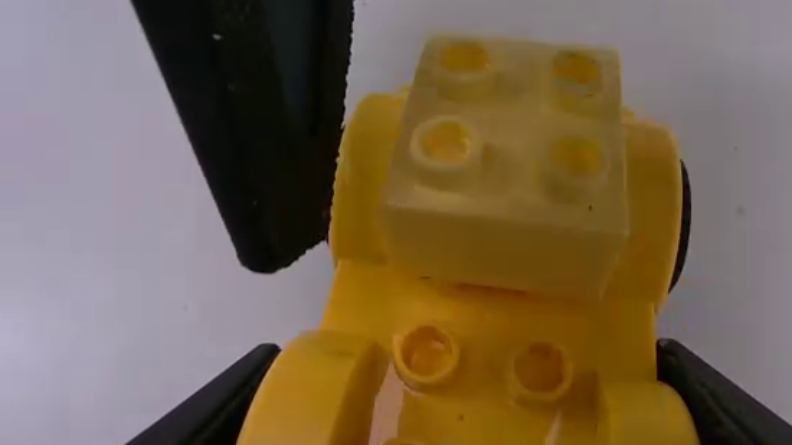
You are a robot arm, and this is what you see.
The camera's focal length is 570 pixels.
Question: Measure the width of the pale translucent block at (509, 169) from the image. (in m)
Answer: The estimated width of the pale translucent block at (509, 169) is 0.032 m.

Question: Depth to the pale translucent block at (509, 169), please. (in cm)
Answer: In this image, the depth of the pale translucent block at (509, 169) is roughly 7.8 cm.

